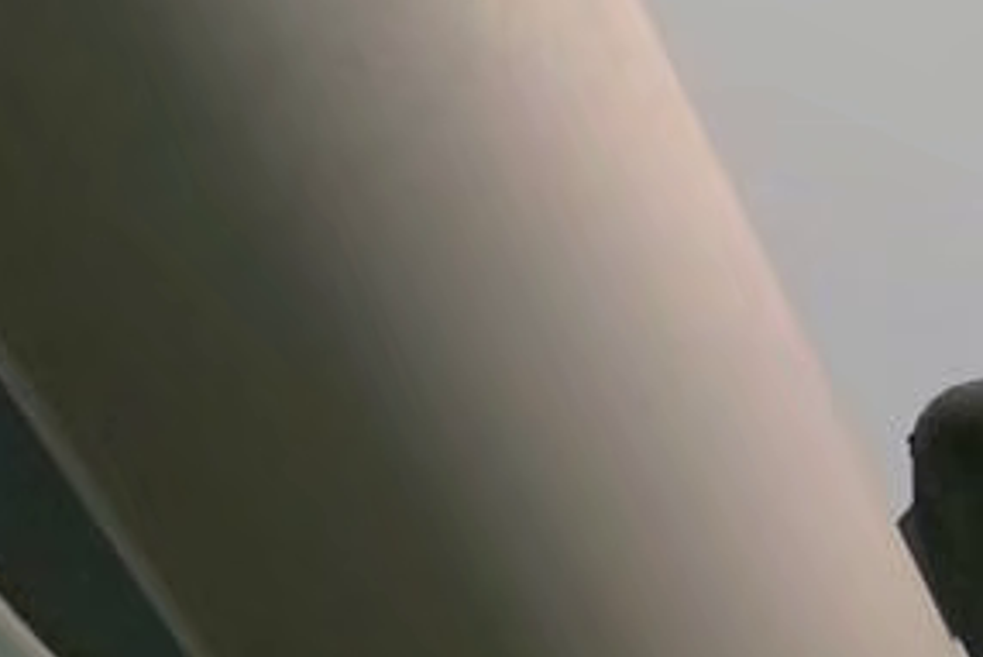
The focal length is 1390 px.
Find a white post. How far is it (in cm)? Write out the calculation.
Location: (438, 466)
Opposite edges: (86, 491), (683, 96)
Size in the image = √((683 − 86)² + (491 − 96)²) = 716 px
Real size ≈ 3.1 cm
Distance from the camera = focal length × real size ÷ size in the image = 1390 × 3.1 ÷ 716 = 6.0 cm
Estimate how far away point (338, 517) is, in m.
0.057
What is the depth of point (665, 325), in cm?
5.8
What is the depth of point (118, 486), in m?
0.058
